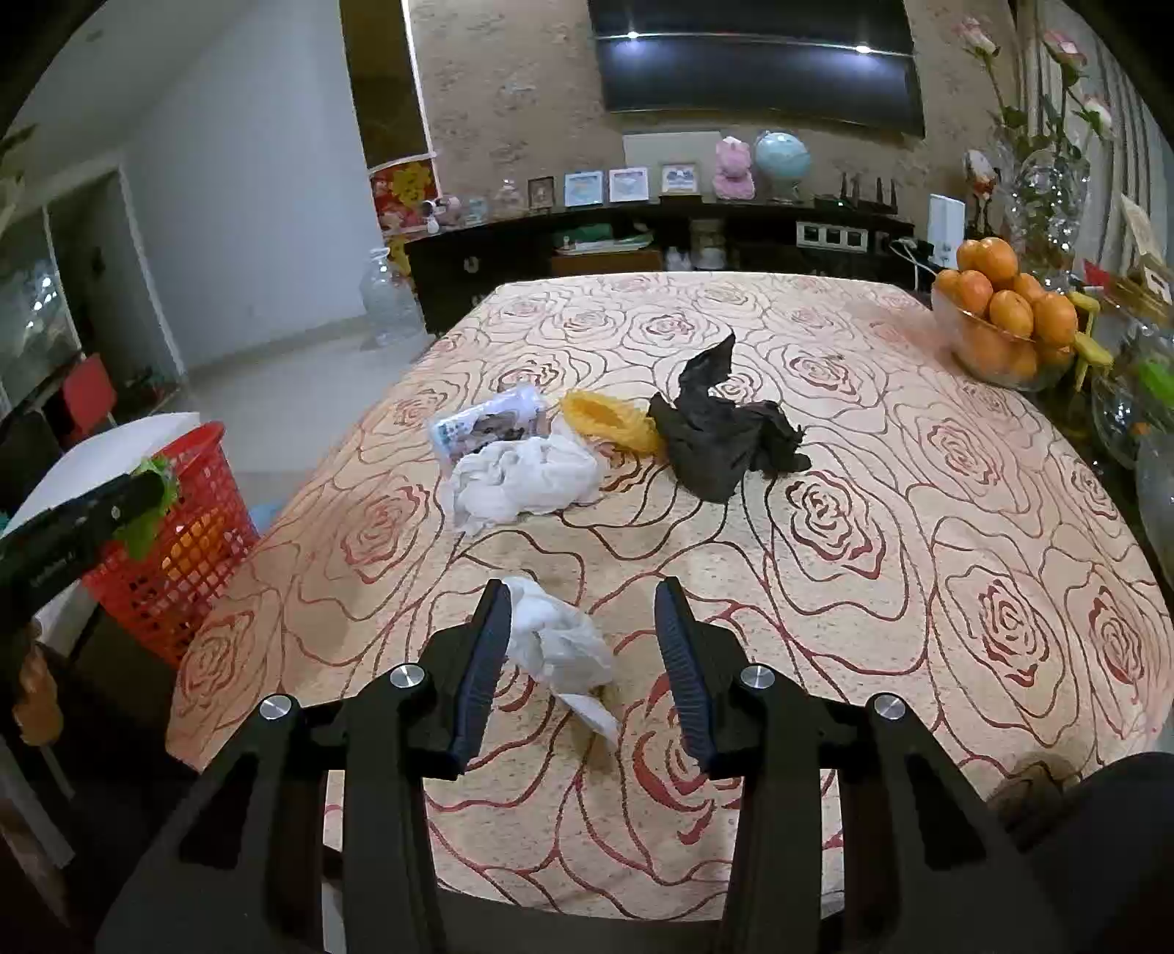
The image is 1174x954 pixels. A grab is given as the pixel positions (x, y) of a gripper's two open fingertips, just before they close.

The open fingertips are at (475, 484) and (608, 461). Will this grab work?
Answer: No

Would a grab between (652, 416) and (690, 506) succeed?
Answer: No

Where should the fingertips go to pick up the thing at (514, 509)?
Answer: [[529, 434], [558, 531]]

